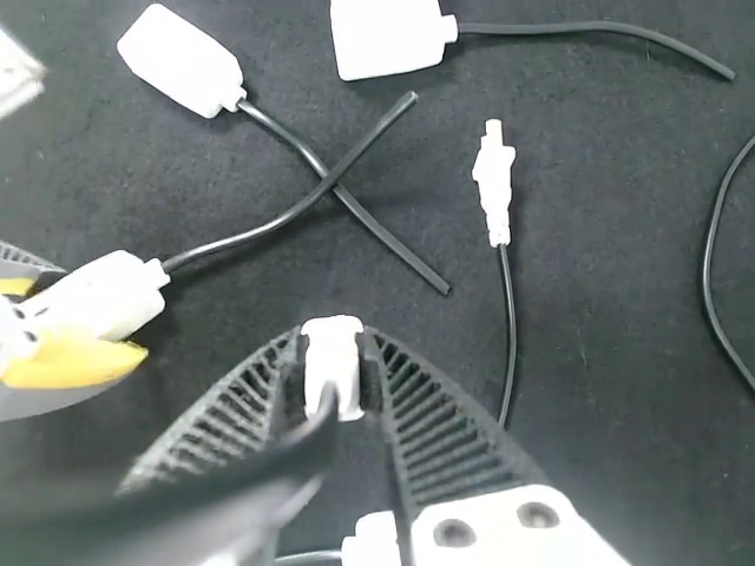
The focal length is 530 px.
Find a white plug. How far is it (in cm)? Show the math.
Location: (491, 171)
Opposite edges: (489, 237), (496, 119)
Apparent size = sqrt((496 - 489)^2 + (237 - 119)^2) = 118 px
Actual size: about 5.0 cm
Depth = focal length * actual size / apparent size = 530 * 5.0 / 118 = 22.5 cm
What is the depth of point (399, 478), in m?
0.086
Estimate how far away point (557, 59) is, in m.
0.249
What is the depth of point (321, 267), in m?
0.232
